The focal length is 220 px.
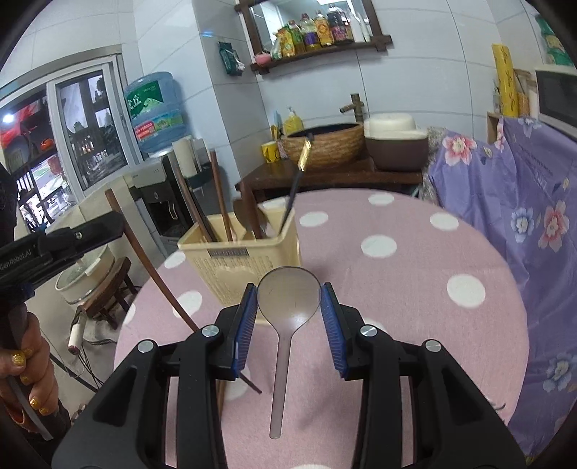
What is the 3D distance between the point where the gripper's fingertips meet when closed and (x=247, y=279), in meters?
0.136

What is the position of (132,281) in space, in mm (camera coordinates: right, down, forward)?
(-830, 256, 945)

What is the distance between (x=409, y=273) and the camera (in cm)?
32.3

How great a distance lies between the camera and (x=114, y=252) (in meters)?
0.852

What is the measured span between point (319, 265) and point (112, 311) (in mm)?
695

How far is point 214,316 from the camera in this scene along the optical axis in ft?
1.135

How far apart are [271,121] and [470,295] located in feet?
4.211

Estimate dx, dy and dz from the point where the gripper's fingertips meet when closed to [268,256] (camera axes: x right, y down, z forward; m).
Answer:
(-0.023, -0.013, 0.097)

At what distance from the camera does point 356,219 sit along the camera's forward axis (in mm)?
498

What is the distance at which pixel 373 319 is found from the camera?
0.275 meters

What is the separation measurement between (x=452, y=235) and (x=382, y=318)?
0.814 ft

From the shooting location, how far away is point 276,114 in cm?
114.4

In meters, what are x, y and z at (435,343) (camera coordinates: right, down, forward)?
(0.056, 0.043, 0.064)

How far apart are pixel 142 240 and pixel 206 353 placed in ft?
4.023

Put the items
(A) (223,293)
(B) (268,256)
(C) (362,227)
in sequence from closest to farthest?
(B) (268,256), (A) (223,293), (C) (362,227)

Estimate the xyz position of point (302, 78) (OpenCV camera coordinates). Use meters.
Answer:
(0.071, -0.839, 0.992)

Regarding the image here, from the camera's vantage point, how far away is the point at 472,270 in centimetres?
27.6

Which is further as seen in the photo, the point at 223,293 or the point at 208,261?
the point at 223,293

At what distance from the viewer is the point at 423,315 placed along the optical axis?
0.824 feet

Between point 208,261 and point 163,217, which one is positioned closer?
point 208,261

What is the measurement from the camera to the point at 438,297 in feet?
0.869

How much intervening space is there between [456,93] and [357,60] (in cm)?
53.9

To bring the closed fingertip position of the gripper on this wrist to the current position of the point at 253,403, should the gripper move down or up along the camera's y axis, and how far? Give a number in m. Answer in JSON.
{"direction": "down", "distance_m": 0.169}

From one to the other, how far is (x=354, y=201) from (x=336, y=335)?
0.527 m

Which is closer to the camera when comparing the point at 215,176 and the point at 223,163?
the point at 215,176

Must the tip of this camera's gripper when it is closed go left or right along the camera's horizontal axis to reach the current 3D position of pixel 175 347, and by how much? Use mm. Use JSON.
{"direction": "left", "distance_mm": 45}

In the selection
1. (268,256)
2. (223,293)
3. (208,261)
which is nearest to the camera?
(268,256)
